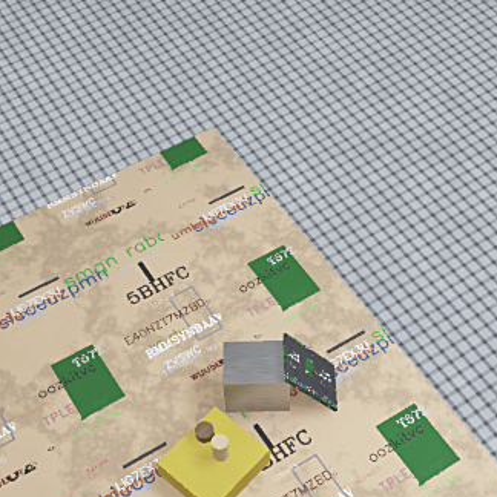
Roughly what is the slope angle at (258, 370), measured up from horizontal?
0°

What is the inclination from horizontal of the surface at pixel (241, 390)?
87°

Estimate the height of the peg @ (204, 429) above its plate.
0.4 in

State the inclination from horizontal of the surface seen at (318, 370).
51°

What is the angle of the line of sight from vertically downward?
37°

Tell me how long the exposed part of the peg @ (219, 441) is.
1.1 in

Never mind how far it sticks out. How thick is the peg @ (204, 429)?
0.8 in

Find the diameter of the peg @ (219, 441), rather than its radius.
0.7 in

